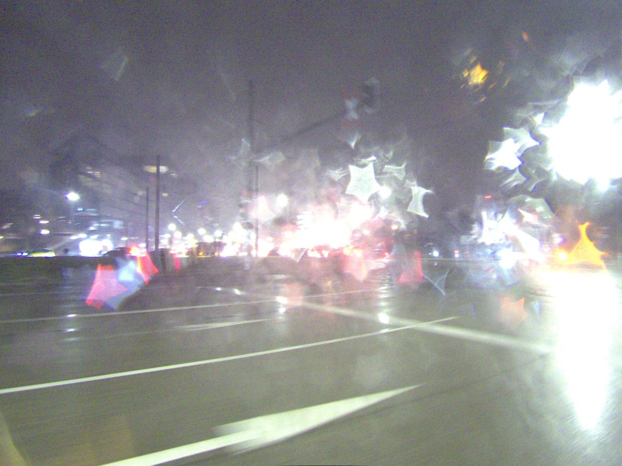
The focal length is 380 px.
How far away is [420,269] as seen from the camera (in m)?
20.1

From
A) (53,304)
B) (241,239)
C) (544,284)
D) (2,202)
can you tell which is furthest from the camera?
(2,202)

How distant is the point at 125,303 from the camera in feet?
29.2

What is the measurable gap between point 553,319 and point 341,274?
9.53 metres

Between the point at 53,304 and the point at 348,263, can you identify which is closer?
the point at 53,304

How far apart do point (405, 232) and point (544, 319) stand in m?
45.4

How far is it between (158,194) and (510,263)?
52.8 meters

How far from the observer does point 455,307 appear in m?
8.43

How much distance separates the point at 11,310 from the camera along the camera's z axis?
806 cm

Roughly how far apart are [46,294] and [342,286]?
8.16m

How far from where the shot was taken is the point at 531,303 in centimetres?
918

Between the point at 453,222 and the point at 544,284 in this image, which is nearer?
the point at 544,284

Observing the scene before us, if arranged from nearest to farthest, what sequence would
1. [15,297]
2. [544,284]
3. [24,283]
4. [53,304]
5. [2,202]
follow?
[53,304] < [15,297] < [24,283] < [544,284] < [2,202]

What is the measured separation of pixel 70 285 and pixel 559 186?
38431 millimetres

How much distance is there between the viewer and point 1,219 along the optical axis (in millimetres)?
60522

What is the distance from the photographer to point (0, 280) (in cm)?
1248

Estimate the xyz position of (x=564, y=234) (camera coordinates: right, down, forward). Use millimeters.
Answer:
(26746, 157, 39371)

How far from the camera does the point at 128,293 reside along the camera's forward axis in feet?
34.5

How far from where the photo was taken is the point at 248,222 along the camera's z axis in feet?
57.7

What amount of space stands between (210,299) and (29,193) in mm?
68481

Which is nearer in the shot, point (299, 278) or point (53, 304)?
point (53, 304)

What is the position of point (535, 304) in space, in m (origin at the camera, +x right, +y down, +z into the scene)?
(5.37, 1.65, 8.96)

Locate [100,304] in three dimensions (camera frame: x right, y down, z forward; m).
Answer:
(-4.76, 1.57, 8.87)
